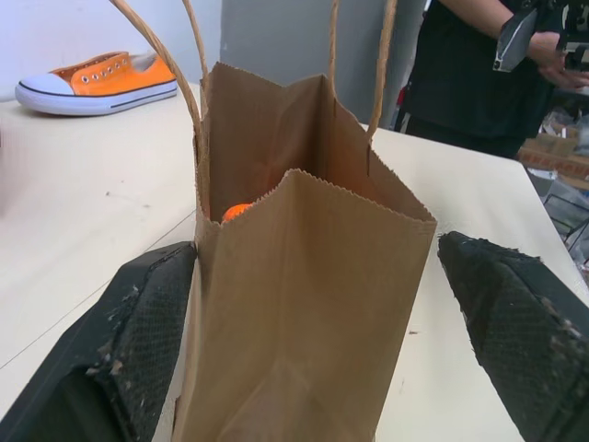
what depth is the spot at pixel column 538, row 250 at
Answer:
Around 399 mm.
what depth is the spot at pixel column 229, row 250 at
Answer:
Around 99 mm.
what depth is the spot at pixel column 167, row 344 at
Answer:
Around 76 mm.
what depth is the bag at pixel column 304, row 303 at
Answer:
Around 130 mm.
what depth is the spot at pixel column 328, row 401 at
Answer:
Around 146 mm.
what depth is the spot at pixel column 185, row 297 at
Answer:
Around 89 mm.
